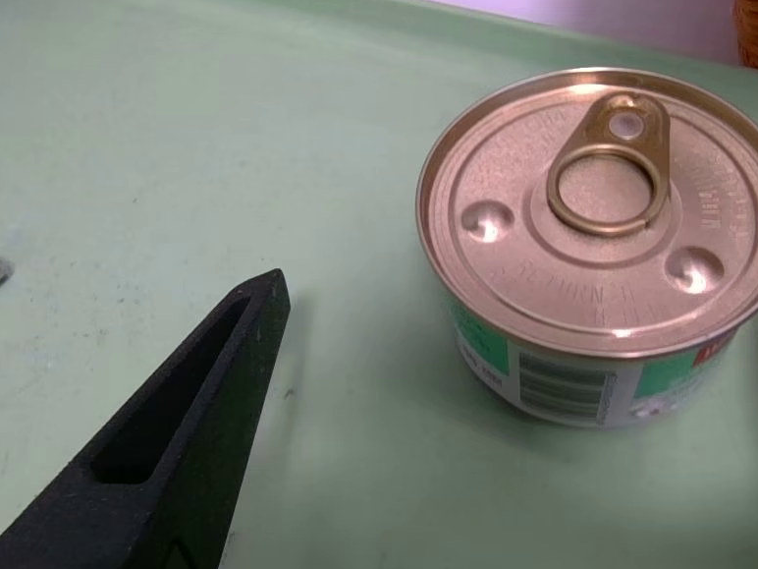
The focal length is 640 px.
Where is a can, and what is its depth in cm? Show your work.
Location: (612, 223)
Opposite edges: (455, 119), (728, 342)
Apparent size = sqrt((728 - 455)^2 + (342 - 119)^2) = 353 px
Actual size ≈ 6.6 cm
Distance = focal length * actual size / apparent size = 640 * 6.6 / 353 = 12.0 cm
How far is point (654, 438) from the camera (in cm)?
14.1
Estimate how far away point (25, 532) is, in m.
0.071
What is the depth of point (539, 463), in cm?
13.8
